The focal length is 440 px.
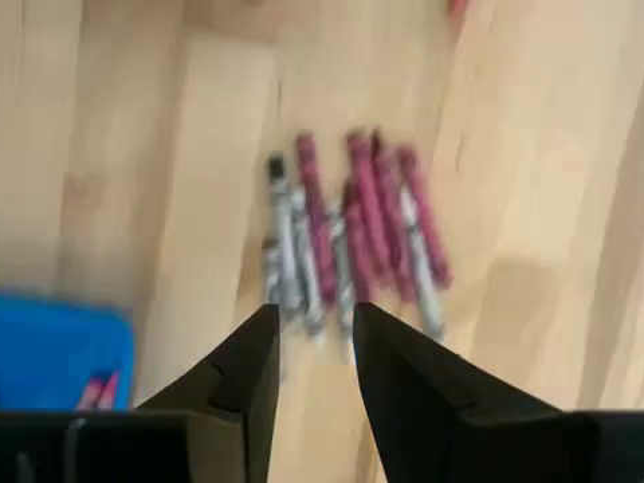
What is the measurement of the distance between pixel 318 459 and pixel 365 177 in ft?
0.530

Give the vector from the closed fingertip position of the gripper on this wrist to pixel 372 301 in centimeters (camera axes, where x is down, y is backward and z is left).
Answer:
(1.3, -12.9, -2.6)

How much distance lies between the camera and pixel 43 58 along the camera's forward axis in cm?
19.3

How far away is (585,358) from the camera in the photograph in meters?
0.275

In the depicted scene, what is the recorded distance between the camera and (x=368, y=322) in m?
0.094

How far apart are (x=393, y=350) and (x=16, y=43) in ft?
0.726

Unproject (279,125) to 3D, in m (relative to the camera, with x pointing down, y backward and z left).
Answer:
(-0.059, -0.219, 0.022)

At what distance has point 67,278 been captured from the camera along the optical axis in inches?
8.20

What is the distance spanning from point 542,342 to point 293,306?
0.153 m

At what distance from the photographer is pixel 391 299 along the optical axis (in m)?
0.243

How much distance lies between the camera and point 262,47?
21.3 cm

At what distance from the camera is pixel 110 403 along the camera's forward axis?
213 millimetres

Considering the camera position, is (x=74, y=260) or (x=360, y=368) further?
(x=74, y=260)

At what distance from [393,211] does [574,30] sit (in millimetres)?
138

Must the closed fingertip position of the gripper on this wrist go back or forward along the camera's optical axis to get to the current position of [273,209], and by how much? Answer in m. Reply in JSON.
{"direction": "forward", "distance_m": 0.113}

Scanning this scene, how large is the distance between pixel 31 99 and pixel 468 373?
22.2 cm

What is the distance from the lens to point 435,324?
245 mm

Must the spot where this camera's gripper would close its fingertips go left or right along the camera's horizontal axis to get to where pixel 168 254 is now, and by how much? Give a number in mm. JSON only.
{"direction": "left", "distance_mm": 79}

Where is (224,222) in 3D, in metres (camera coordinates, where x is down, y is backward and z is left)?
(-0.010, -0.220, 0.050)

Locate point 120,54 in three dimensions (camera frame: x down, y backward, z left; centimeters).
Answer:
(-9.0, -20.0, 9.7)

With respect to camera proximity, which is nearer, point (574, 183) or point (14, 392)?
point (14, 392)

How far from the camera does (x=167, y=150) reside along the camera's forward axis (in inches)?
8.27

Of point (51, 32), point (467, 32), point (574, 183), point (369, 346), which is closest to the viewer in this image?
point (369, 346)

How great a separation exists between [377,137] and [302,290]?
0.088 m

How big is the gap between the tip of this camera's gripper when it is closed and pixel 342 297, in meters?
0.123

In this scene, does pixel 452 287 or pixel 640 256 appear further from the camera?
pixel 640 256

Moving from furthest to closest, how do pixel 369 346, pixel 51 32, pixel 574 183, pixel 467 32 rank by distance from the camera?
pixel 574 183, pixel 467 32, pixel 51 32, pixel 369 346
